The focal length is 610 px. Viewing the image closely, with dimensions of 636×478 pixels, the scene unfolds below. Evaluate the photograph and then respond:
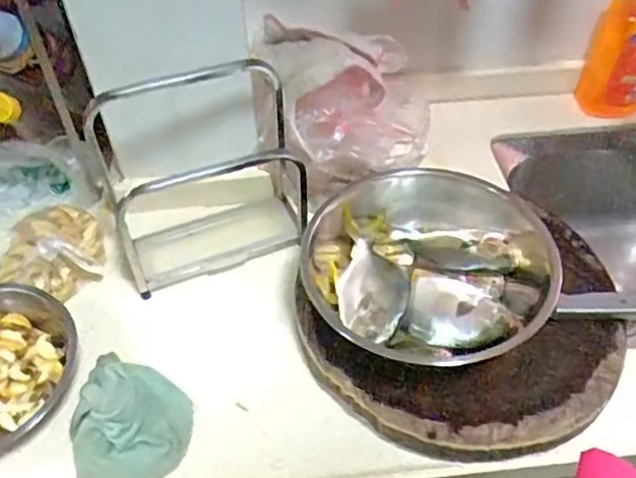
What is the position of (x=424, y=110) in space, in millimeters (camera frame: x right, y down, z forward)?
(152, -185, 880)

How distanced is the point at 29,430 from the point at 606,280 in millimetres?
680

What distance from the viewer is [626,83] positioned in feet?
3.218

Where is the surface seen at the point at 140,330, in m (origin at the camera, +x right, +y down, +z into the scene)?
(-0.211, 0.108, 0.728)

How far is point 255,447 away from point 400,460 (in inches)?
5.88

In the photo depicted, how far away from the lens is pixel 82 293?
767 millimetres

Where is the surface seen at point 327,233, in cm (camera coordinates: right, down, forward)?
(1.2, -0.7, 74.0)

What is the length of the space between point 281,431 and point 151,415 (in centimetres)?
13.7

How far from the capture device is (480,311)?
645 mm

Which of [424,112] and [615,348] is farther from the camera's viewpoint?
[424,112]

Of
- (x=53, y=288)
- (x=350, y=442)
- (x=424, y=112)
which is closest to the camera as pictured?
(x=350, y=442)

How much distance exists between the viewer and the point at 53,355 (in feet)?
2.256

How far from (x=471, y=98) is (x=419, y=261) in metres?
0.472

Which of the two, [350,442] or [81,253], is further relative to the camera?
[81,253]

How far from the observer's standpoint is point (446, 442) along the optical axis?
0.591m

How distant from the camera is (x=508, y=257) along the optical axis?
678 mm

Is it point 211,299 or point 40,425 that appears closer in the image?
point 40,425

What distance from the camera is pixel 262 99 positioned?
804 millimetres

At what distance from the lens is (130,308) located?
2.467ft

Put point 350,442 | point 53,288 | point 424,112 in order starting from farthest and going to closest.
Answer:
point 424,112 → point 53,288 → point 350,442

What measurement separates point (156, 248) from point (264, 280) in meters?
0.150

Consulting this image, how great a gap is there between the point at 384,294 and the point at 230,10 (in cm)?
35.0

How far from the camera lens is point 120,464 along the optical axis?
615 mm
